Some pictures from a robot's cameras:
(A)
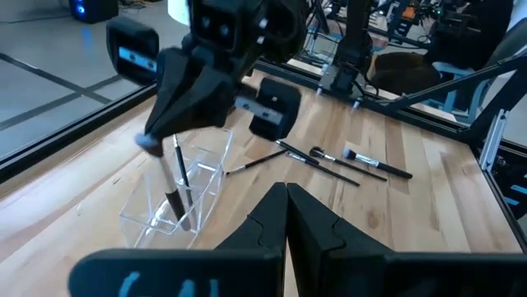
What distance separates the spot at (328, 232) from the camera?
about 6.7 cm
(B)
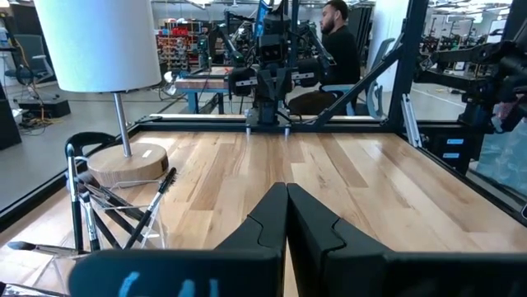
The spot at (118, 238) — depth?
about 35.5 cm
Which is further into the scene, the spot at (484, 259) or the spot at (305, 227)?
the spot at (305, 227)
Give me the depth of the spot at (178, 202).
about 43.1 cm
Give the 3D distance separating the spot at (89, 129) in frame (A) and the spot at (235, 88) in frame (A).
about 33.0 cm
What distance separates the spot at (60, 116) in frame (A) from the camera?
about 180.6 cm
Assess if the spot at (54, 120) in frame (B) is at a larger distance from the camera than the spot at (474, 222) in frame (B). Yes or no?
yes
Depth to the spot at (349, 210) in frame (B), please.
about 41.4 cm
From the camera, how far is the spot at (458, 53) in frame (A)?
about 168.8 cm
